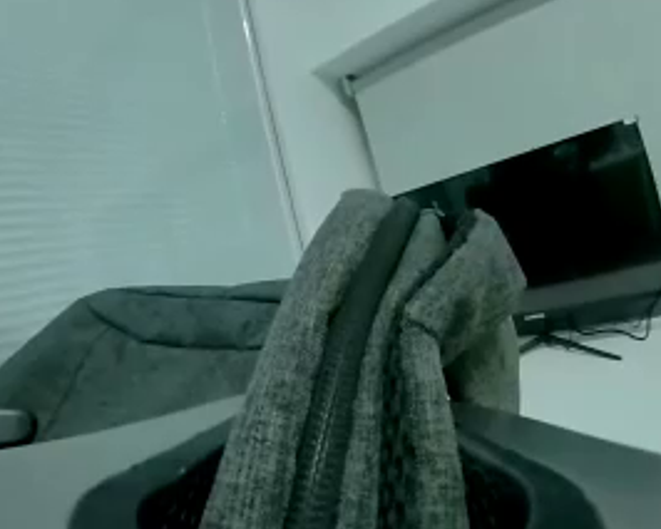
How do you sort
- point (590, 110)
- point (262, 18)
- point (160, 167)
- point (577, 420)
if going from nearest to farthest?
point (577, 420)
point (160, 167)
point (590, 110)
point (262, 18)

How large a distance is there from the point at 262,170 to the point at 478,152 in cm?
66.8

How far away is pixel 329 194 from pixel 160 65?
2.014ft

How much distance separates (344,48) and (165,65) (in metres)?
0.607

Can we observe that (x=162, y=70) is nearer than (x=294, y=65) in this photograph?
Yes

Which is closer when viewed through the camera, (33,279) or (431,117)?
(33,279)

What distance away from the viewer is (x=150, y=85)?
74.6 cm

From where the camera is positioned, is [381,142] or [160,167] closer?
[160,167]

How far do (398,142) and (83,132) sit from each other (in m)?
0.964

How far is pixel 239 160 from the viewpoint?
3.044 feet

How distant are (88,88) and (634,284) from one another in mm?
1187

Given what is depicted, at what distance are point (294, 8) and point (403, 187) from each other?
79.1cm

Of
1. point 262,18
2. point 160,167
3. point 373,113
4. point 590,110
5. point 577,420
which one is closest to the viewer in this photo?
point 577,420

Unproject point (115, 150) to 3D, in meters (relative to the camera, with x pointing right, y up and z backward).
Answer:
(-0.435, 0.220, -0.675)

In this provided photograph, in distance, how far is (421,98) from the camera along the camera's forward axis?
3.812 ft

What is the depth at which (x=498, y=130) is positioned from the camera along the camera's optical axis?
104.1cm

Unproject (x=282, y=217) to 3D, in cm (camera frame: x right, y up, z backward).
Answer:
(-13.3, 12.8, -101.5)

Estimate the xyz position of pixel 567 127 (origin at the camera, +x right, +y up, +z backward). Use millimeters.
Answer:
(690, 382, -923)

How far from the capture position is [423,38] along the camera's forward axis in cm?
110.3

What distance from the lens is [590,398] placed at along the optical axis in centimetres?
55.6

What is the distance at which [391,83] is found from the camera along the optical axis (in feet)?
3.972

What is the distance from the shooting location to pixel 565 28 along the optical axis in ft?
2.801

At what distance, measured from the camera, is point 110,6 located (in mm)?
672
